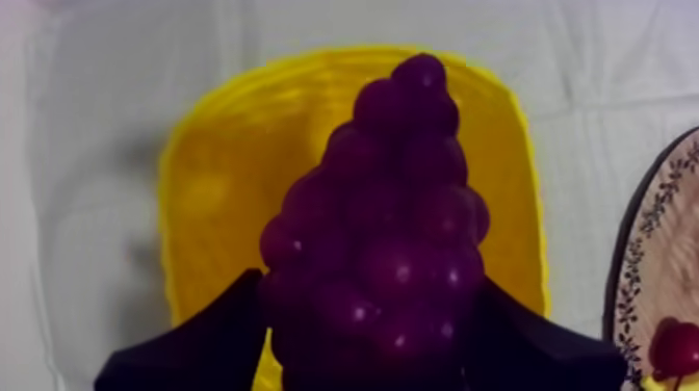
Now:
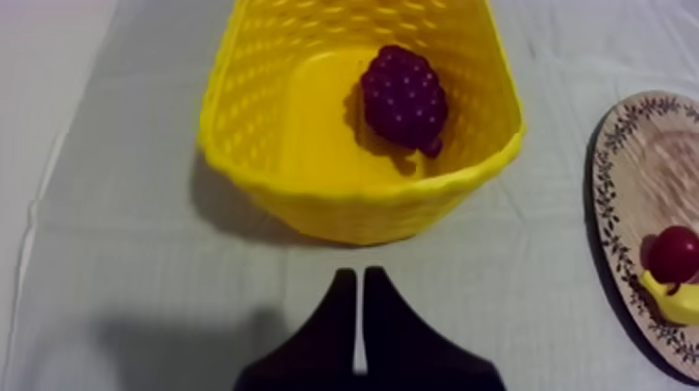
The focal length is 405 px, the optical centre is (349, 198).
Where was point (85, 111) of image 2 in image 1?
[49, 244]
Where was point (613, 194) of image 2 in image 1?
[636, 291]
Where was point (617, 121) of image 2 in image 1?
[659, 188]
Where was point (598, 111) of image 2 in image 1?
[640, 167]
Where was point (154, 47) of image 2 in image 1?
[86, 143]
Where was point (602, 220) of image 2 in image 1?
[619, 326]
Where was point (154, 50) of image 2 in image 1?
[87, 149]
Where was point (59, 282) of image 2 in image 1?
out of view
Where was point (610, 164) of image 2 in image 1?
[640, 255]
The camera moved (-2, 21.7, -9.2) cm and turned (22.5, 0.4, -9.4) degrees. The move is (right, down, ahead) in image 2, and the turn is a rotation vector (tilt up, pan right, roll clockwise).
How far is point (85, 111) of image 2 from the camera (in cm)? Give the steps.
Same point in image 1: (49, 244)
Lens distortion: too large to triangulate
Depth by eye ≈ 38.2 cm
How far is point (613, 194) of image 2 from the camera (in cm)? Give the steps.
Same point in image 1: (636, 291)
Lens distortion: too large to triangulate
Depth by eye ≈ 30.6 cm
